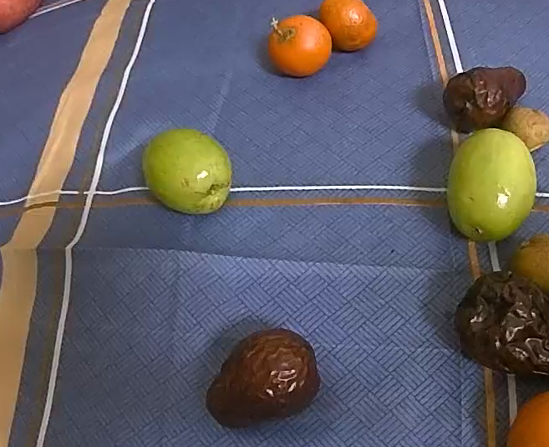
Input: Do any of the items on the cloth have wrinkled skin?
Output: Yes, several do.
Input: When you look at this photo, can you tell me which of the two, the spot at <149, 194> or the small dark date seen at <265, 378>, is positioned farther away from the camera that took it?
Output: the spot at <149, 194>
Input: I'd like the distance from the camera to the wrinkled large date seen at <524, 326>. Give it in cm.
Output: 16.3 centimeters
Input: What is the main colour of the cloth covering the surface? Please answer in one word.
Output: Blue
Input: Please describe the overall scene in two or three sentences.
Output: Several fruits are spread out on a patterned cloth with intersecting stripes. They include smooth green fruits, small round orange fruits, and dark brown fruits with wrinkled skin. Some of the items are cut off by the edges of the view.
